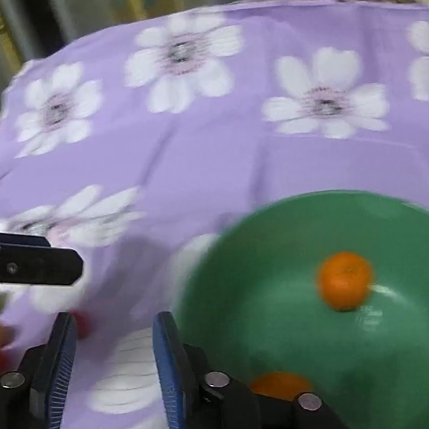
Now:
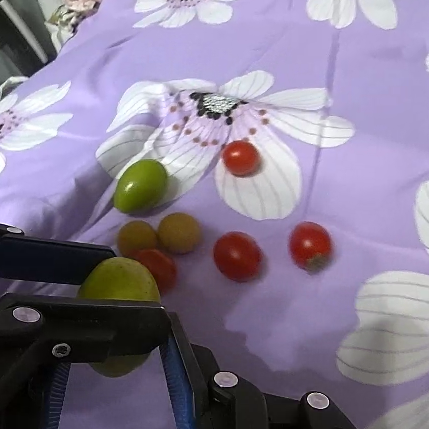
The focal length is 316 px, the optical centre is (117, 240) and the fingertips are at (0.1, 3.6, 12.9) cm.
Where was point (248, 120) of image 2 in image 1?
[54, 239]
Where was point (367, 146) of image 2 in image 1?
[138, 235]
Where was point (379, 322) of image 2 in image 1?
[117, 369]
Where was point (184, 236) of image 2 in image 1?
out of view
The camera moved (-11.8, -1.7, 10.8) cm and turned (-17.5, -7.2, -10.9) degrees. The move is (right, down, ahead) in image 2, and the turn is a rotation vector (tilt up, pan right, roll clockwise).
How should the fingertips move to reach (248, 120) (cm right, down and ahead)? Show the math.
In image 1: (54, 239)
Lens distortion: too large to triangulate
Estimated depth: about 21.6 cm
Right of the camera: about 10.1 cm
Down from the camera: about -9.3 cm
Offset = (right, down, depth) - fingertips = (10.1, -9.3, 21.6) - (0.1, 3.6, 12.9) = (10.0, -12.9, 8.7) cm
Is that point where the fingertips would close? no
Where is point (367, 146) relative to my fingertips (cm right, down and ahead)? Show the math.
In image 1: (138, 235)
Lens distortion: too large to triangulate
Estimated depth: about 17.0 cm
Right of the camera: about 18.3 cm
Down from the camera: about -6.9 cm
Offset = (right, down, depth) - fingertips = (18.3, -6.9, 17.0) - (0.1, 3.6, 12.9) = (18.2, -10.5, 4.1) cm
Is that point where the fingertips would close? no
